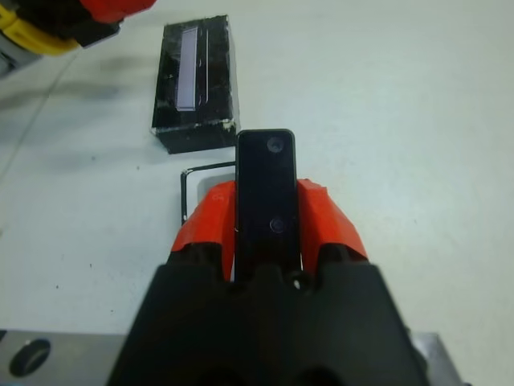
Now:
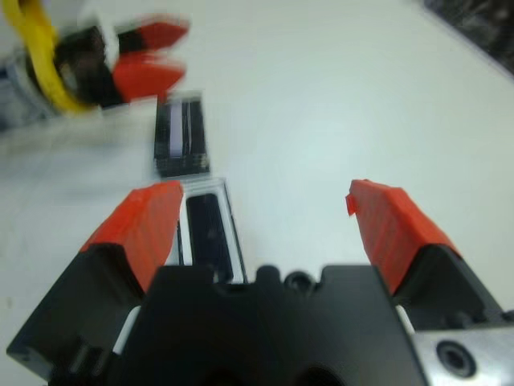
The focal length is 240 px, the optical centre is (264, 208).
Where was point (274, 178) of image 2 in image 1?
[334, 155]
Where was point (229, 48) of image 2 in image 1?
out of view
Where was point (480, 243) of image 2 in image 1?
out of view
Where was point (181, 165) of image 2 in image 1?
[195, 134]
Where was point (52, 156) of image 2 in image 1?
[40, 118]
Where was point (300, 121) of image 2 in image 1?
[381, 58]
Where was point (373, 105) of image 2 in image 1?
[498, 34]
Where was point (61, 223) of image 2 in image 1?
[43, 214]
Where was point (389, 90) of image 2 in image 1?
out of view
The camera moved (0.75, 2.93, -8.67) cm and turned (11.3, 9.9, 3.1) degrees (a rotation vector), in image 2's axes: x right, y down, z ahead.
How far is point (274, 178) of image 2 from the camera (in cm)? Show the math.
Match in image 1: (334, 155)
Lens distortion: small
Corrected for the turn = (334, 155) rotated by (-11.3, -9.9, -3.1) degrees = (288, 202)
Disparity in y = 202 - 178 = 24 px
Pixels from centre = 202 - 208 = -6 px
Depth = (focal length * move down - pixels from centre * move ahead) / disparity = (240 * 2.93 - (-6) * (-8.67)) / 24 = (703.2 - 52.02) / 24 = 651.18 / 24 = 27.1 cm
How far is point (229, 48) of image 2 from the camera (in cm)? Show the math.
Match in image 1: out of view, so can't triangulate
Depth ~ 43.3 cm
